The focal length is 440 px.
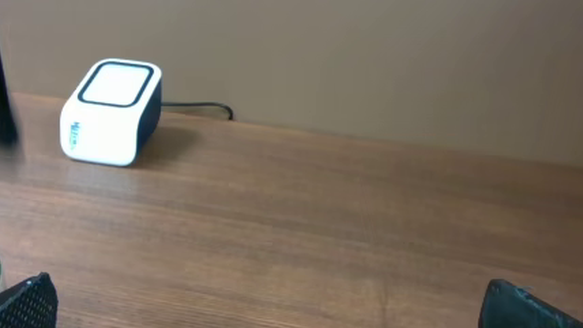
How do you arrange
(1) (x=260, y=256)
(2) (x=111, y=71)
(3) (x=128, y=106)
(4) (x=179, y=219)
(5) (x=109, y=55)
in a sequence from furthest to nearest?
(5) (x=109, y=55)
(2) (x=111, y=71)
(3) (x=128, y=106)
(4) (x=179, y=219)
(1) (x=260, y=256)

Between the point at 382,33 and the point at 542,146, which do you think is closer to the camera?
the point at 382,33

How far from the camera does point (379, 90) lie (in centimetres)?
60.1

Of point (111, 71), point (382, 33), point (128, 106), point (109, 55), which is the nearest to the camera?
point (128, 106)

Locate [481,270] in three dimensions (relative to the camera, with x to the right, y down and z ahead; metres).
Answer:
(0.168, 0.094, 0.407)

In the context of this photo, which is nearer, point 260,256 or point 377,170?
point 260,256

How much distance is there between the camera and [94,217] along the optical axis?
406 mm

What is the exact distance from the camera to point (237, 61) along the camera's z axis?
1.959ft

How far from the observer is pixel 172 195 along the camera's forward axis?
45.3 centimetres

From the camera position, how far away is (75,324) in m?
0.300

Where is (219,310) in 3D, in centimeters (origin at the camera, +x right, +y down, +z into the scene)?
(-5.3, 10.7, 32.7)

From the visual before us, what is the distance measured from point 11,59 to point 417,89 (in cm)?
58.4

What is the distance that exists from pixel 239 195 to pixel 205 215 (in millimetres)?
51

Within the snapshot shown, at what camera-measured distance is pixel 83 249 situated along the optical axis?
36.6cm

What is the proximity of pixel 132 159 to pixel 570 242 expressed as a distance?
465 millimetres

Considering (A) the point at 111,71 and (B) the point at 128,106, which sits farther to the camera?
(A) the point at 111,71

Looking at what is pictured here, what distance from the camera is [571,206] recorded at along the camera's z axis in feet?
1.734

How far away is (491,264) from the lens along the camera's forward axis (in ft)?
1.361

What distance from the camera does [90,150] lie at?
0.479 meters

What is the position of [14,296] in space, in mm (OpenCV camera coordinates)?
(-51, 24, 80)

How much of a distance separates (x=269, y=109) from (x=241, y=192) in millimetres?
192

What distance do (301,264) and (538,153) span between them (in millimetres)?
427

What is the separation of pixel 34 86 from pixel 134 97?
0.257 meters
